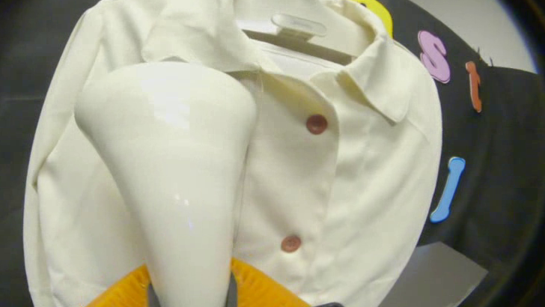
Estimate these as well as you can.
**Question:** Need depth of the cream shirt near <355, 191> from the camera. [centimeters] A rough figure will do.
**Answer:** 21 cm.

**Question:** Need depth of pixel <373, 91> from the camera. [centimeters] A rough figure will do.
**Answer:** 20 cm.

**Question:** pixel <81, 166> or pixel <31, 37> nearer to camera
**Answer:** Pixel <81, 166>.

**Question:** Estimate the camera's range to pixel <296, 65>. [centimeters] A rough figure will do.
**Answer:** 19 cm.

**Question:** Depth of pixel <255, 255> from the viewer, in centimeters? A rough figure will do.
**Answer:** 18 cm.

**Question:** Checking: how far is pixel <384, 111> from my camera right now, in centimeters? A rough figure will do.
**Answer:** 21 cm.

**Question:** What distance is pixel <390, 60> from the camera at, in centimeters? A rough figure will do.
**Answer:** 21 cm.

